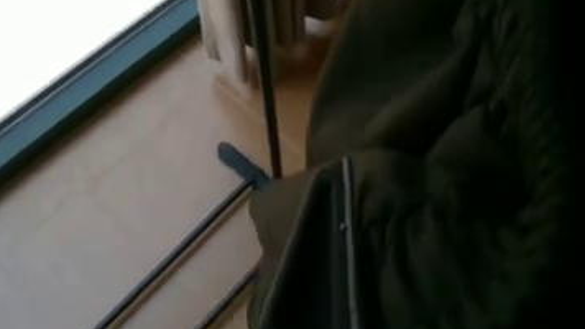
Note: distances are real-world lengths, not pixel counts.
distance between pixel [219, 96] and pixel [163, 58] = 0.7 feet
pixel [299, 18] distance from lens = 4.6 feet
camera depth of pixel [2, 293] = 4.0 feet
